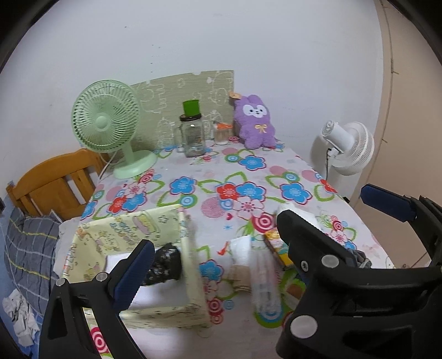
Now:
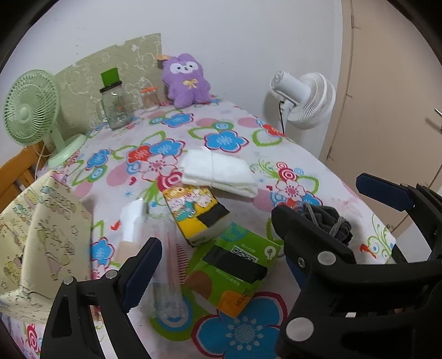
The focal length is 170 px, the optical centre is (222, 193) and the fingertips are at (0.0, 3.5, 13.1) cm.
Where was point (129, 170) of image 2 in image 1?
[222, 205]
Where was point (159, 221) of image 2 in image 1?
[258, 251]
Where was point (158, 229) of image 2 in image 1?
[259, 257]
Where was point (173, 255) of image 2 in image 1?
[271, 275]
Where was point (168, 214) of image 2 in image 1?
[264, 248]
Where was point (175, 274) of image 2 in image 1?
[275, 286]
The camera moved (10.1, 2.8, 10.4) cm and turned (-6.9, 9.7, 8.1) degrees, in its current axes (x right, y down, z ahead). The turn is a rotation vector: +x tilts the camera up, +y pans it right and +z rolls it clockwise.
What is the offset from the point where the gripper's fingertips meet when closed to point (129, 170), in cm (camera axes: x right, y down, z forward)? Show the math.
Same point in image 1: (222, 205)
Lens distortion: too large to triangulate
Depth by eye ≈ 26.3 cm
Right of the camera ≈ -16.3 cm
Down from the camera ≈ -4.0 cm
From the fingertips = (right, down, depth) − fingertips = (-16.3, -4.0, 26.3) − (0.0, 3.5, 13.1) = (-16.3, -7.5, 13.2) cm
Between the fingers? no
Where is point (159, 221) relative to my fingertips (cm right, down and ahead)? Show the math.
Same point in image 1: (258, 251)
Lens distortion: too large to triangulate
Depth by eye ≈ 17.4 cm
Right of the camera ≈ -6.9 cm
Down from the camera ≈ 3.0 cm
From the fingertips = (right, down, depth) − fingertips = (-6.9, 3.0, 17.4) − (0.0, 3.5, 13.1) = (-6.9, -0.5, 4.3) cm
Between the fingers? no
